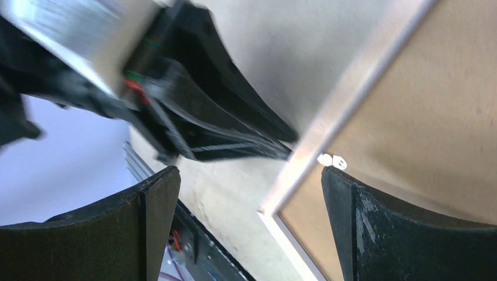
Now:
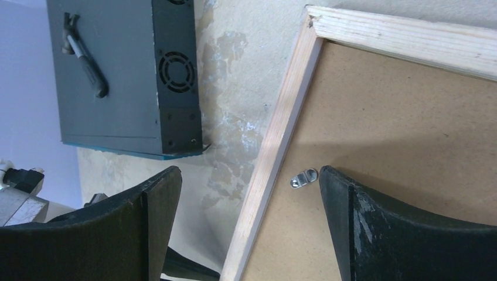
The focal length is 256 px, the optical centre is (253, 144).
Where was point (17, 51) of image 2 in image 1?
out of view
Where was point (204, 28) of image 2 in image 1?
out of view
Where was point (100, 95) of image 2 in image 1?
out of view
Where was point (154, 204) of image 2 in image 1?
on the gripper
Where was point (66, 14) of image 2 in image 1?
out of view
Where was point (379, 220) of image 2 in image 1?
on the gripper
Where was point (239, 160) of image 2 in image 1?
out of view
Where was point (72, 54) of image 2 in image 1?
out of view
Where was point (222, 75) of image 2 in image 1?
out of view
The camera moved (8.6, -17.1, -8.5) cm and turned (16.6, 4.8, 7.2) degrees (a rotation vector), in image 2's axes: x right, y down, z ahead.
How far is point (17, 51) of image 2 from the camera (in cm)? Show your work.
Match in image 1: out of view, so can't triangulate
Depth ~ 57.2 cm
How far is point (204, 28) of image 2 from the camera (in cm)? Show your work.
Match in image 1: out of view, so can't triangulate
Depth ~ 23.3 cm
